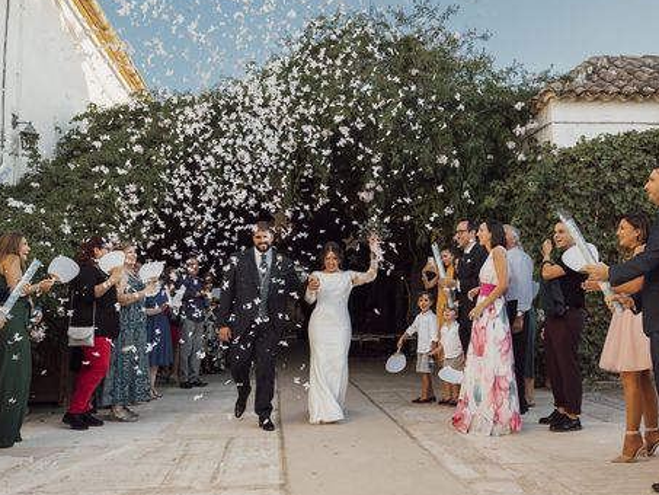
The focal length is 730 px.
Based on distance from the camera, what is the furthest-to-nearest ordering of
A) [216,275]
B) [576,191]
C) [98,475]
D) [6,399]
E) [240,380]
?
[216,275] → [576,191] → [240,380] → [6,399] → [98,475]

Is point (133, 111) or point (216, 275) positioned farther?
point (216, 275)

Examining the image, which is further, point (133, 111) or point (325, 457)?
point (133, 111)

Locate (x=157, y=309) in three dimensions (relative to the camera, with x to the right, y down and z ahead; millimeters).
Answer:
(-2174, 782, 9187)

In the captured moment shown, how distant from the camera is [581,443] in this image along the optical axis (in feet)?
19.1

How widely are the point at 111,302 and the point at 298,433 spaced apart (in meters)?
2.21

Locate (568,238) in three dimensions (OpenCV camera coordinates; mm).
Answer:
(2075, -83, 6385)

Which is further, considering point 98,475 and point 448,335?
point 448,335

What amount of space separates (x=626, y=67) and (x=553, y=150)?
263 cm

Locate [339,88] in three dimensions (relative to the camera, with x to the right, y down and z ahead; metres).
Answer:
(0.15, -2.35, 10.69)

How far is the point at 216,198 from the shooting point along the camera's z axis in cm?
1131

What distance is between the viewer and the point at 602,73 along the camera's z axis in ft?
37.7

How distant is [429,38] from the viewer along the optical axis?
11296mm

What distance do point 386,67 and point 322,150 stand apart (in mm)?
1609

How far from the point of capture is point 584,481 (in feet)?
14.6

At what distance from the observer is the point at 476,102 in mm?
10910

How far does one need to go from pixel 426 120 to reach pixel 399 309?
34.7ft

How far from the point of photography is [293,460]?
5.13 m

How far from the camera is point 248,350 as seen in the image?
6964 millimetres

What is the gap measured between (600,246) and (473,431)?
4943mm

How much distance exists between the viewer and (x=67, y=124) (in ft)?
40.2

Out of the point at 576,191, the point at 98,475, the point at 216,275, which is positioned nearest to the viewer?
the point at 98,475

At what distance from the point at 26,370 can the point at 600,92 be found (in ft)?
28.7
